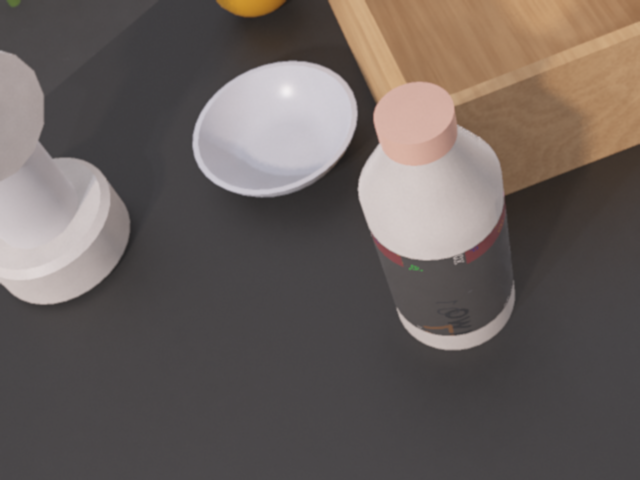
- farther one between point x=103, y=348 and the bottle at x=438, y=220: Point x=103, y=348.
- camera depth of point x=430, y=74: 52.6 cm.
- farther one between point x=353, y=463 and the bowl at x=275, y=129: The bowl at x=275, y=129.
- farthest of point x=467, y=20 and point x=515, y=277: Point x=467, y=20.
- point x=74, y=323 depth from viewpoint: 49.2 cm.
- point x=180, y=178 depth: 53.2 cm.
- spatial distance point x=430, y=74 to the bottle at x=438, y=220: 20.3 cm.
